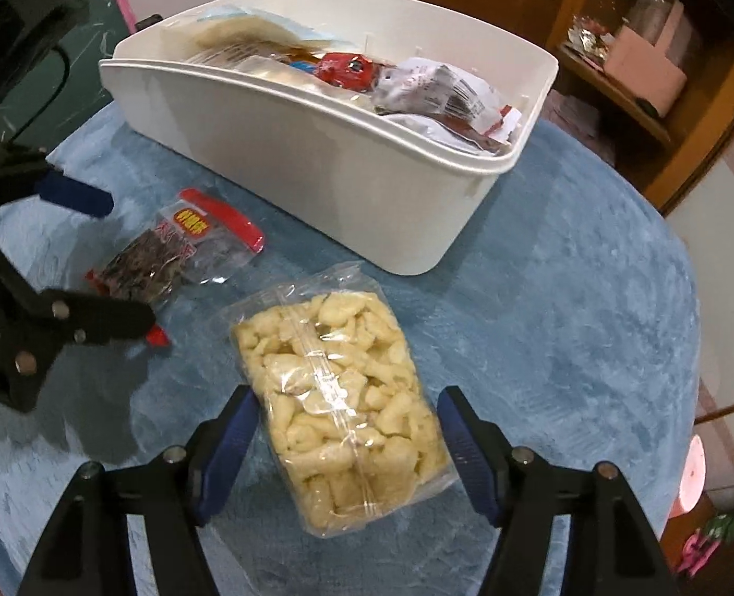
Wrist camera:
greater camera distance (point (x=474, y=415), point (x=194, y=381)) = point (x=194, y=381)
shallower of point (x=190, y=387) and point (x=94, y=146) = point (x=190, y=387)
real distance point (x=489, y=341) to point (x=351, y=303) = 0.073 m
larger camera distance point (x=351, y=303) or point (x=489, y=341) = point (x=489, y=341)
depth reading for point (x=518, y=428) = 0.130 m
